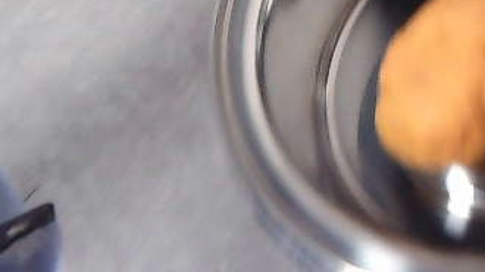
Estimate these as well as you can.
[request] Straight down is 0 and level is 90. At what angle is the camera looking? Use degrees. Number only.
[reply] 34
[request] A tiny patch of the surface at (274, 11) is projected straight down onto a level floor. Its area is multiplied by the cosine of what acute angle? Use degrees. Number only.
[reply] 70
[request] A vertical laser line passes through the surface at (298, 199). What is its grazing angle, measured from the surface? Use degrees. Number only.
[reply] 50
